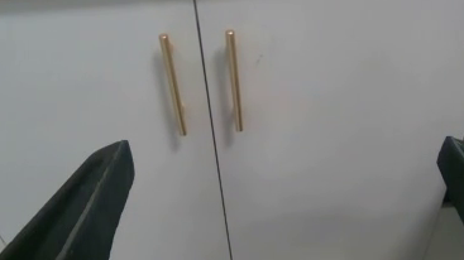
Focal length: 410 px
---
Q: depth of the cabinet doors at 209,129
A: about 62.3 cm
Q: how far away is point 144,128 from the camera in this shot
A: about 61.6 cm
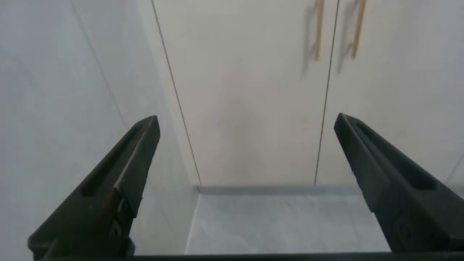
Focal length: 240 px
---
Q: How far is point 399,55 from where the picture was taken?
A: about 55.2 cm
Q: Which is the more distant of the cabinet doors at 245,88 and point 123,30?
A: the cabinet doors at 245,88
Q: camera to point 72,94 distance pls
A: about 36.8 cm
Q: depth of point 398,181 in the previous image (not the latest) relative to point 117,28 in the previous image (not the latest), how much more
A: about 16.9 cm
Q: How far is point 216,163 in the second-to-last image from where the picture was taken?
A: about 66.0 cm
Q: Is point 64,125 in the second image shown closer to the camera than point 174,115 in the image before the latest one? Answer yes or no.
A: yes
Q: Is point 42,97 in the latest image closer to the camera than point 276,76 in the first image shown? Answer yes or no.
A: yes
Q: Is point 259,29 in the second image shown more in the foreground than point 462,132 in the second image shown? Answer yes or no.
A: yes
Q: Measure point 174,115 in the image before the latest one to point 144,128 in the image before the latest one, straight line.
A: about 6.9 cm
